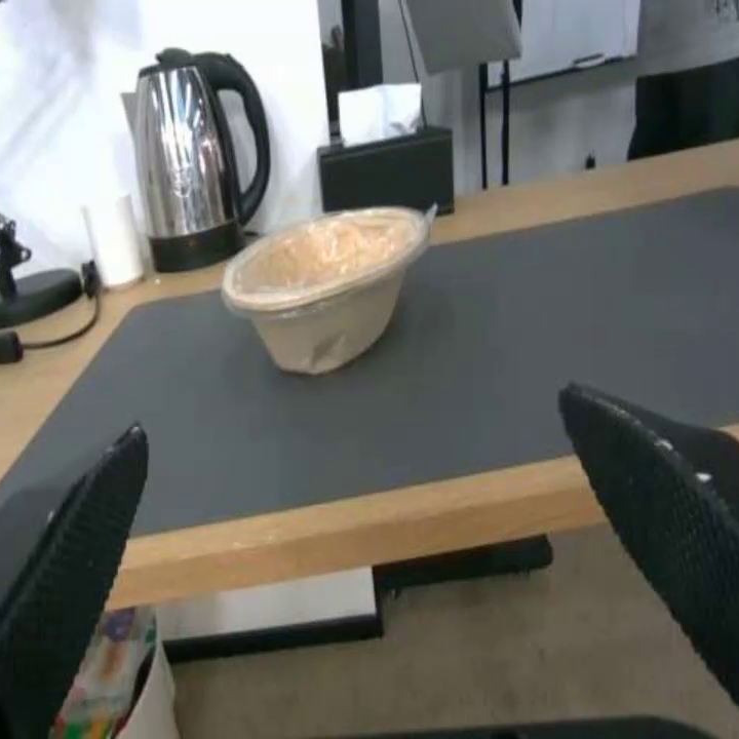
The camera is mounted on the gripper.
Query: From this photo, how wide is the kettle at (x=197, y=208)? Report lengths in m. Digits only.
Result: 0.199
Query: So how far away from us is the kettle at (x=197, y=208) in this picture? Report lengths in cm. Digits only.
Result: 72.3
